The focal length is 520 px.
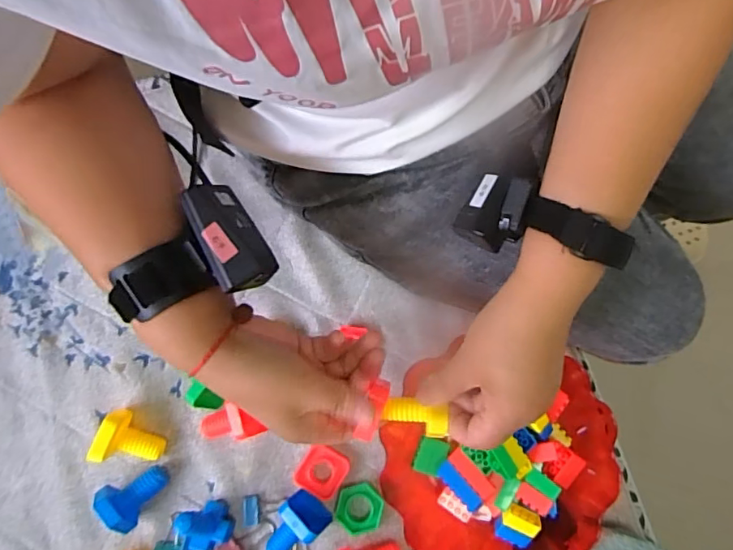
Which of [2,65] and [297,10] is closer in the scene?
[297,10]

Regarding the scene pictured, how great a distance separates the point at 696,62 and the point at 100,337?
0.55 metres

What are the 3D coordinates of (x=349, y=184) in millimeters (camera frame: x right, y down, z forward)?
(-10, -70, 407)

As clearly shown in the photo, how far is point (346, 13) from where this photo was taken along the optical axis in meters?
0.18

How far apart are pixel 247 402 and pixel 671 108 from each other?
300 mm

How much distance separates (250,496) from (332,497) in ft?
0.26

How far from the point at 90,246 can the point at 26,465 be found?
12.85 inches

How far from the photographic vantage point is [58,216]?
32.1cm

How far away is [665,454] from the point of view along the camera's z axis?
3.999ft

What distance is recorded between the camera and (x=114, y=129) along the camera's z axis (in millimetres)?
327

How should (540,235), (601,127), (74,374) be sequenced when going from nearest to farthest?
(601,127)
(540,235)
(74,374)

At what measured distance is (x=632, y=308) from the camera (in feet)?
1.30

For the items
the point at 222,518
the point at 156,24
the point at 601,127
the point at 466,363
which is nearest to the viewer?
the point at 156,24

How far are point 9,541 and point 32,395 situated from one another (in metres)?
0.13

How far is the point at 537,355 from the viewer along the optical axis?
0.31 meters

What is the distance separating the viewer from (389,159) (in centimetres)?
35.8

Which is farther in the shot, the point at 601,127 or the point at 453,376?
the point at 453,376

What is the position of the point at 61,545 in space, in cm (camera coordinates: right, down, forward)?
(-27.2, 24.7, 51.1)

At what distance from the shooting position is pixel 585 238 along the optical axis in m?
0.28

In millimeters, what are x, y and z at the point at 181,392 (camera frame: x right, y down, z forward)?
(-177, 115, 537)

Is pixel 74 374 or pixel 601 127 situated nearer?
pixel 601 127

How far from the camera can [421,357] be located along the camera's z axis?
49.7 cm

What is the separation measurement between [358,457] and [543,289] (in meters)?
0.28
